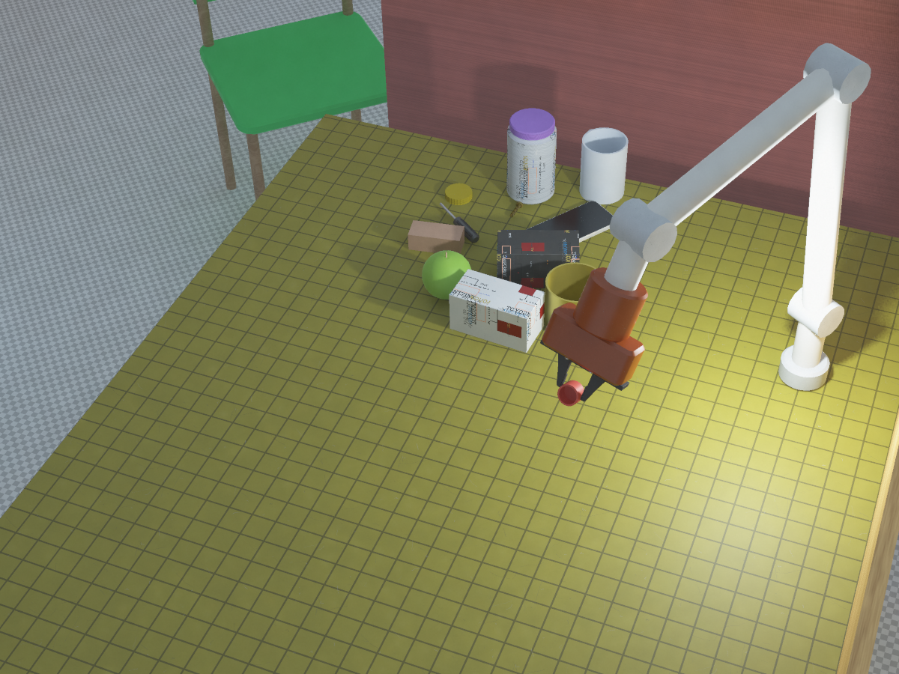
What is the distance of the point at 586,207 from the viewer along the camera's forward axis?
2.37 metres

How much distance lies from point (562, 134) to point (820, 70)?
3.763 ft

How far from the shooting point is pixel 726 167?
1.63 m

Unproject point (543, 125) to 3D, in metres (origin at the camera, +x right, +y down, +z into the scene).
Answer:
(0.154, -0.347, 2.304)

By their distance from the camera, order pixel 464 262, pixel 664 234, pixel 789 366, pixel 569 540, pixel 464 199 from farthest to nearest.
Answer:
pixel 464 199
pixel 464 262
pixel 789 366
pixel 569 540
pixel 664 234

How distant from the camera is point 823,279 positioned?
191.6 centimetres

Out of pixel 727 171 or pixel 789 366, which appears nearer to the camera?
pixel 727 171

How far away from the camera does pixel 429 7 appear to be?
8.898 ft

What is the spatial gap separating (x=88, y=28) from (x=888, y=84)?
9.636 feet

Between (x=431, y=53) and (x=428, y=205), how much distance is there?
513 millimetres

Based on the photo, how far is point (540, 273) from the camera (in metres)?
2.21

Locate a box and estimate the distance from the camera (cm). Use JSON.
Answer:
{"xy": [497, 310], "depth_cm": 209.6}

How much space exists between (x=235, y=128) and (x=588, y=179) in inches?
79.33

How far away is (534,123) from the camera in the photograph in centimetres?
230.9

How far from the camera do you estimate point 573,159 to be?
2822mm

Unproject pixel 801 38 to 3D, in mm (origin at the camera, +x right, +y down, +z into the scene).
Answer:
(616, -522, 2458)

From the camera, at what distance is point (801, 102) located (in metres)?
1.65

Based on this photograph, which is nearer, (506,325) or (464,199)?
(506,325)
